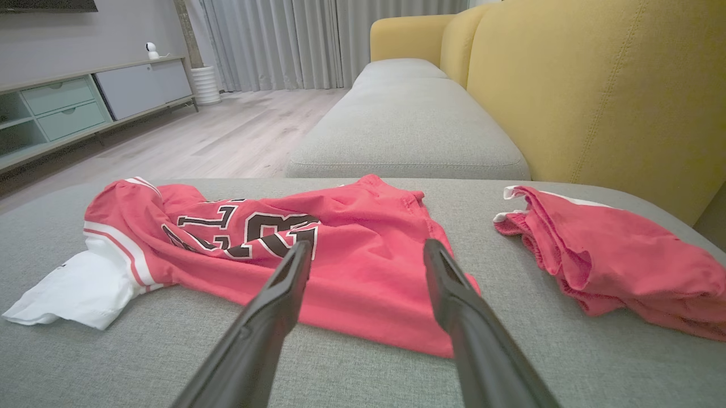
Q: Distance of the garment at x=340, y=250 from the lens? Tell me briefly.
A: Roughly 26.3 cm from the viewpoint.
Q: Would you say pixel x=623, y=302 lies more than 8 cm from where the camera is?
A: yes
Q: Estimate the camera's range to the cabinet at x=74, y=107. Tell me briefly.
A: Roughly 164.8 cm from the viewpoint.
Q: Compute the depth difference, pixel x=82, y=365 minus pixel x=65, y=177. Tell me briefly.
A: -133.9 cm.
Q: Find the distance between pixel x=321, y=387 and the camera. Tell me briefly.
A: It's about 18.0 cm away.
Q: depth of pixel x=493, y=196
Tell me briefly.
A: Estimated at 37.6 cm.
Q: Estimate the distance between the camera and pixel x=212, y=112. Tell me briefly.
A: It's about 269.6 cm away.
